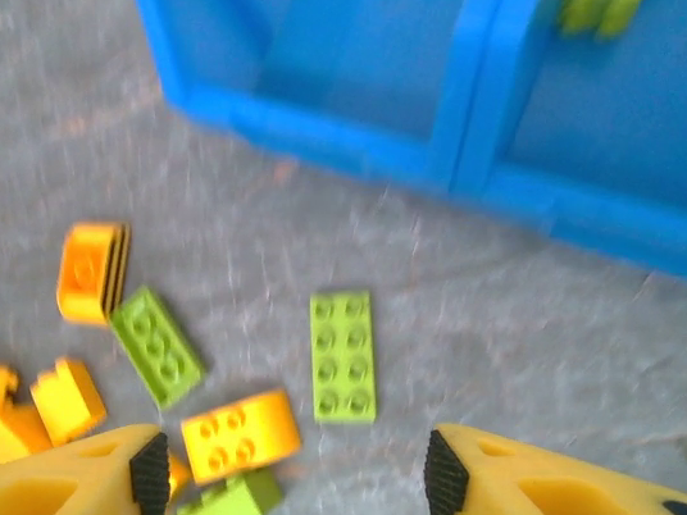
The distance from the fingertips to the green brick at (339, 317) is 17.1 centimetres.
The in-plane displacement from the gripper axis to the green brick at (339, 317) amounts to 2.3 centimetres to the right and 7.0 centimetres down.
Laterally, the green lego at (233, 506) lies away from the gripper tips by 3.0 centimetres to the left.
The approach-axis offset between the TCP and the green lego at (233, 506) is 9.4 centimetres.
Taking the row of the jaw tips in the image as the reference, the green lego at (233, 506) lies below it.
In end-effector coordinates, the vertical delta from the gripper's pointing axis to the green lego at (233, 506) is 13.9 centimetres down.
